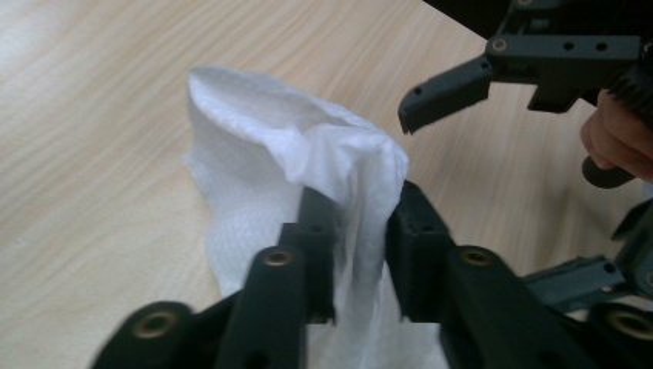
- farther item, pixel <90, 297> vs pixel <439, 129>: pixel <439, 129>
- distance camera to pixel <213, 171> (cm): 14.8
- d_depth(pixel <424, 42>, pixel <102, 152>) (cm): 10.6
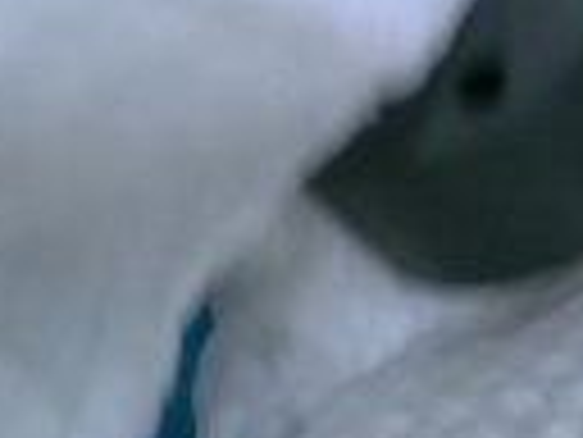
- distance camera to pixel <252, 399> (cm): 6.8
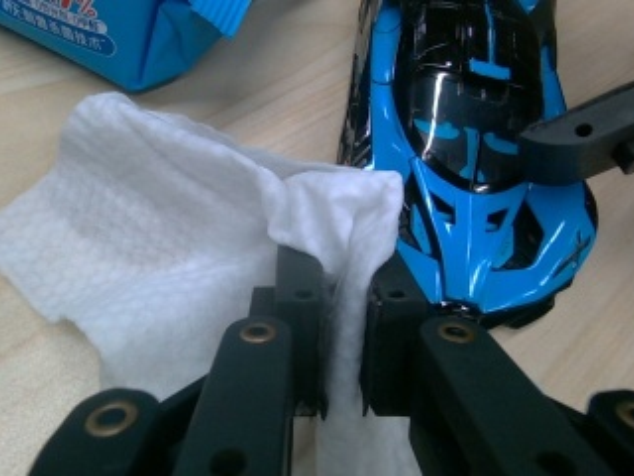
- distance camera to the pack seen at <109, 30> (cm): 11.0
